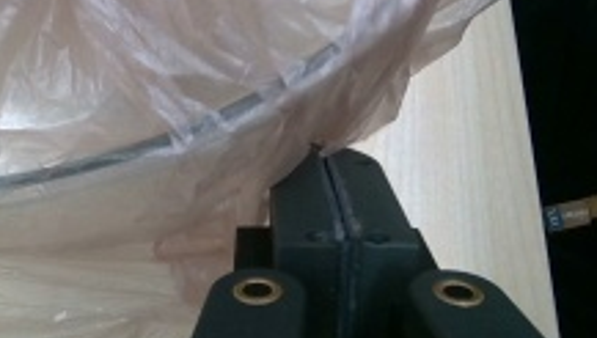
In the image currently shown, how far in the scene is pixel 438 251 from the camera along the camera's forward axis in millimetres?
225

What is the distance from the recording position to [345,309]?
83 millimetres

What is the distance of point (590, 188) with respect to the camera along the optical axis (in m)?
0.35

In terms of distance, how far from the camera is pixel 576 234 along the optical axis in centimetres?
33.8

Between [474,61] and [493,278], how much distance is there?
0.09m

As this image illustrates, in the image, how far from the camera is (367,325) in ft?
0.27

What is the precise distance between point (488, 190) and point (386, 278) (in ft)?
0.54

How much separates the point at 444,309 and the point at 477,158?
0.18 m

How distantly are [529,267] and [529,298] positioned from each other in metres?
0.01

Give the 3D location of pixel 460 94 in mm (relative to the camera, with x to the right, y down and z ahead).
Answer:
(66, -30, 247)

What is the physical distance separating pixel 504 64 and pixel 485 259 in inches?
3.33

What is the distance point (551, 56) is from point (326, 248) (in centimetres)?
33.9

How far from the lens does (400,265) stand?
0.270 ft

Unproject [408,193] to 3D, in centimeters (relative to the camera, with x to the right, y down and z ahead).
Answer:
(4.2, 0.9, 23.1)

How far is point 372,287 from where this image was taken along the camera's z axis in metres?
0.08

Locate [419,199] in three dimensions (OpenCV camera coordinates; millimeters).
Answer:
(46, 11, 231)

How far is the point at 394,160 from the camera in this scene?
0.23m

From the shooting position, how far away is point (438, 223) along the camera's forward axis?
0.23 metres
